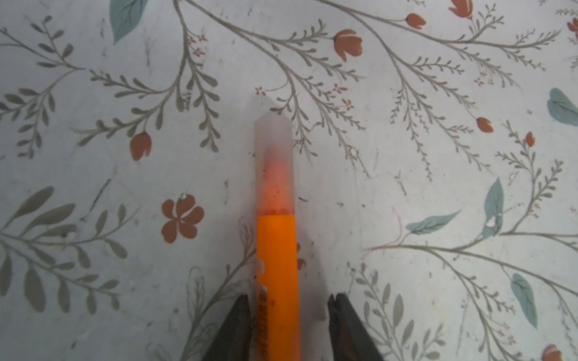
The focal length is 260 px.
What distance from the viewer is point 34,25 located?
0.326 feet

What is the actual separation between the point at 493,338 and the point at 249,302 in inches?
4.28

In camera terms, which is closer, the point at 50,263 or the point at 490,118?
the point at 50,263

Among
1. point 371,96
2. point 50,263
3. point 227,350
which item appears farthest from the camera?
point 371,96

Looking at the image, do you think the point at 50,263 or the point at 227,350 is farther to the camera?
the point at 50,263

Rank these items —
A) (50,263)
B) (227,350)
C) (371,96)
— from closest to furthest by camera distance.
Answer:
(227,350) → (50,263) → (371,96)

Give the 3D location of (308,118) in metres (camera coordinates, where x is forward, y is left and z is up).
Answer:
(0.114, -0.009, 0.026)

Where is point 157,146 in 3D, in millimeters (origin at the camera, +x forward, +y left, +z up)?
(102, 52, 13)

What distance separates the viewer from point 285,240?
0.309 ft

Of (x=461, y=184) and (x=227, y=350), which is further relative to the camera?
(x=461, y=184)

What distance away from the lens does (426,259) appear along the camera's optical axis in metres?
0.12

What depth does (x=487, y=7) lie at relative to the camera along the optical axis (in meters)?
0.14

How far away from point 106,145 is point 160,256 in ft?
0.15

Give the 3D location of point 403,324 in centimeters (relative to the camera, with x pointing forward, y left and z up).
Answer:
(11.2, -4.8, -5.6)

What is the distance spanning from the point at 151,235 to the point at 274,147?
0.06m

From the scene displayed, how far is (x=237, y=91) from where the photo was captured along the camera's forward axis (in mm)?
110

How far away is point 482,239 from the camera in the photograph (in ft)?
0.40

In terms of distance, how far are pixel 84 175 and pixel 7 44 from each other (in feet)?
0.19

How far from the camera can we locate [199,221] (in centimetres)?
10.2

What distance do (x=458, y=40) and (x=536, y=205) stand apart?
0.09 m

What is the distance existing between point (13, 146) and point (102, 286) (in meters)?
0.06

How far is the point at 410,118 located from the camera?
123 mm

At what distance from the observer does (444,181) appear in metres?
0.12
